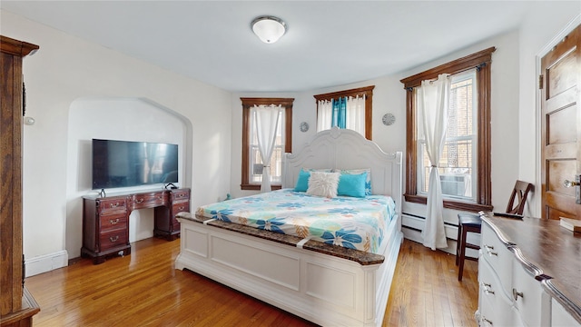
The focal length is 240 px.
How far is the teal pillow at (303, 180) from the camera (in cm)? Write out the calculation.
Edges: (303, 169), (298, 191)
Real size: about 36.9 cm
Apparent size = sqrt((303 - 298)^2 + (191 - 169)^2) = 23 px
Distance from the camera = focal length * real size / apparent size = 240 * 36.9 / 23 = 385.0 cm
